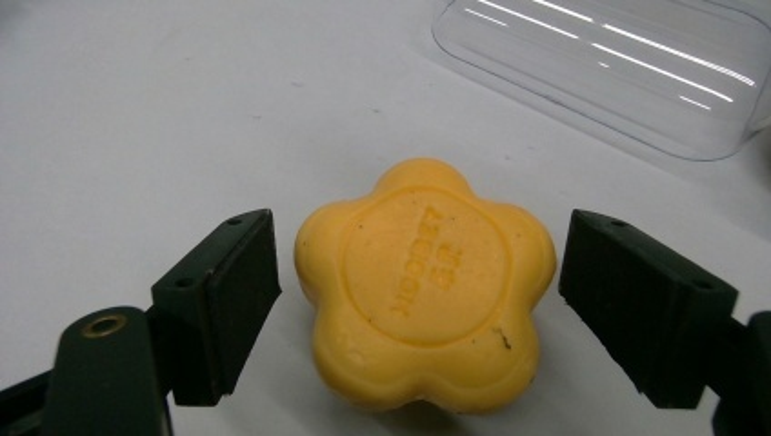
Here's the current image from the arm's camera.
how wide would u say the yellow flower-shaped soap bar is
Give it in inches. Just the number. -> 2.3
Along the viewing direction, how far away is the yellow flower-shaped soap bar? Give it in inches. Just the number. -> 3.4
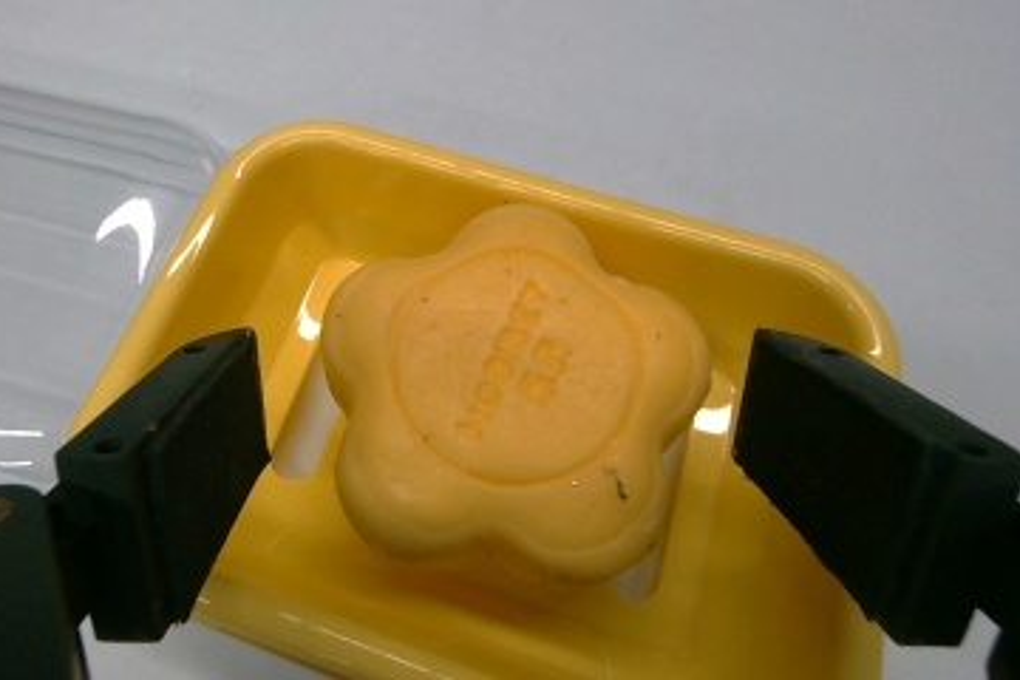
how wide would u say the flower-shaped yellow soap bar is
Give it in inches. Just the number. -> 2.3
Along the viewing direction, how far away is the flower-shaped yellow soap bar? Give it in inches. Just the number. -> 3.6
